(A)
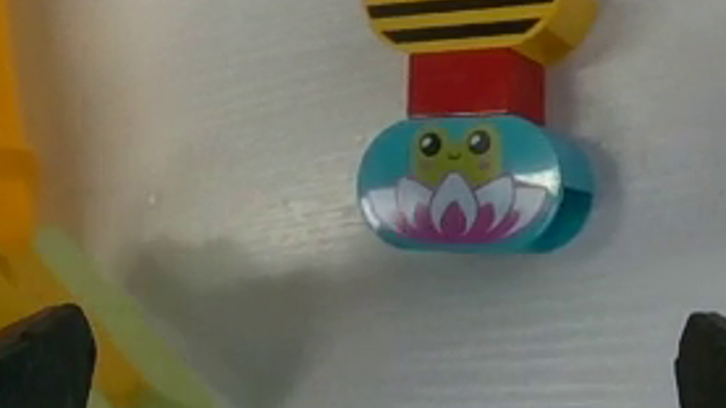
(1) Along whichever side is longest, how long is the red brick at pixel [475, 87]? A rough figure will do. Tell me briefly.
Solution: I'd put the red brick at pixel [475, 87] at 39 millimetres.
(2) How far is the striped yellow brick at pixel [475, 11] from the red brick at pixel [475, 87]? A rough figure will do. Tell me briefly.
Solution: Estimated: 22 millimetres.
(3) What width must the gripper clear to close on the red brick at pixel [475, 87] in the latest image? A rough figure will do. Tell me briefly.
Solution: 19 millimetres, roughly.
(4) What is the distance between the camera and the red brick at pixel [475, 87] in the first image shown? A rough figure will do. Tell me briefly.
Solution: The red brick at pixel [475, 87] in the first image shown sits about 291 millimetres away.
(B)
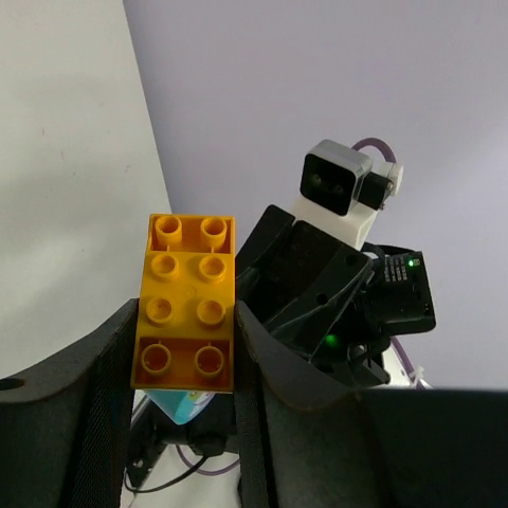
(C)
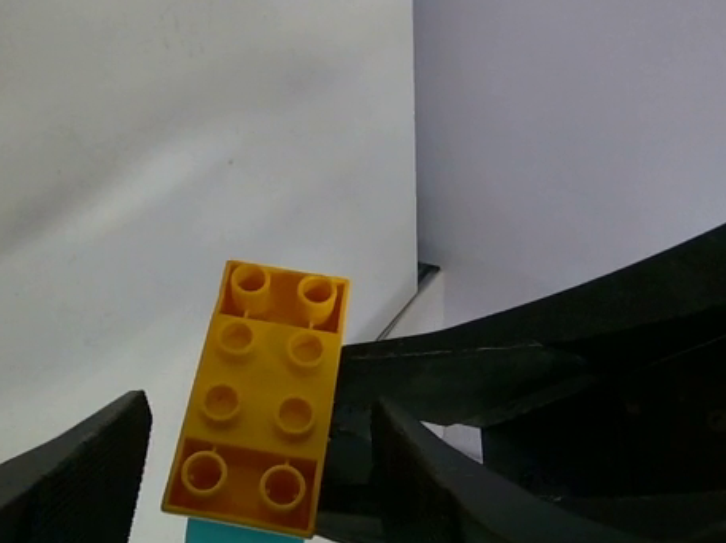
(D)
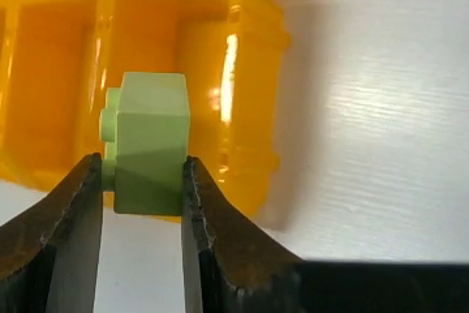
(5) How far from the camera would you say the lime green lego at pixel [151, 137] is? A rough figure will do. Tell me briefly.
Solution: Looks like 131 millimetres.
